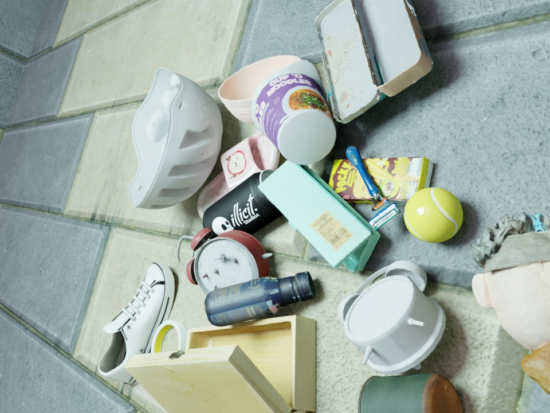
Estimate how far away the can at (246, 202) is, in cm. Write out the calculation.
Edge pixels: (202, 221), (273, 171)
Actual span across the view ≈ 14.2 cm
Apparent span = √((273 - 202)² + (221 - 171)²) = 87 px
Focal length ≈ 530 px
Distance from the camera = focal length × actual span / apparent span = 530 × 14.2 / 87 = 86.5 cm
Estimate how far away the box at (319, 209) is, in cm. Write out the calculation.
Edge pixels: (272, 172), (366, 263)
Actual span across the view ≈ 18.1 cm
Apparent span = √((366 - 272)² + (263 - 172)²) = 131 px
Distance from the camera = focal length × actual span / apparent span = 530 × 18.1 / 131 = 73.2 cm
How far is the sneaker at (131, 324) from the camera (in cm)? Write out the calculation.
Edge pixels: (164, 265), (107, 378)
Actual span across the view ≈ 24.5 cm
Apparent span = √((164 - 107)² + (378 - 265)²) = 127 px
Distance from the camera = focal length × actual span / apparent span = 530 × 24.5 / 127 = 102.2 cm
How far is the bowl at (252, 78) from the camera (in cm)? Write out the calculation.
Edge pixels: (289, 55), (240, 121)
Actual span across the view ≈ 13.9 cm
Apparent span = √((289 - 240)² + (121 - 55)²) = 82 px
Distance from the camera = focal length × actual span / apparent span = 530 × 13.9 / 82 = 89.8 cm
